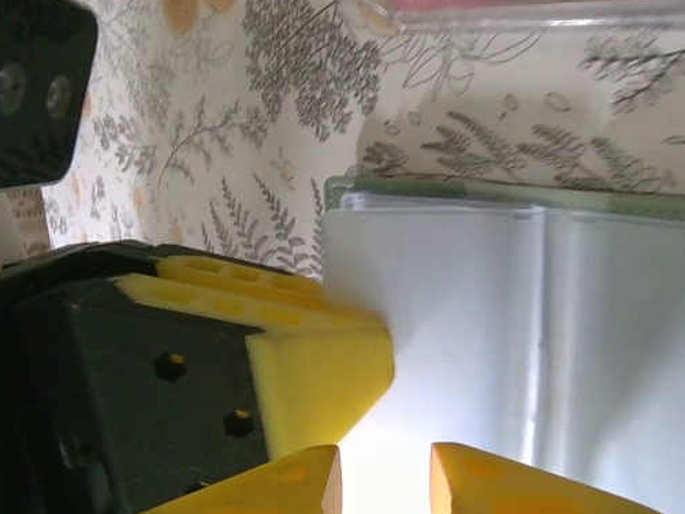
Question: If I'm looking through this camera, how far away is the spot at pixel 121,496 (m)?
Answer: 0.112

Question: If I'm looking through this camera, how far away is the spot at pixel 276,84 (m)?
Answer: 0.216

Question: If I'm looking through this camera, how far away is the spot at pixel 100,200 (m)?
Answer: 0.419

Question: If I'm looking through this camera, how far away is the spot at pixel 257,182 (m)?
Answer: 0.241

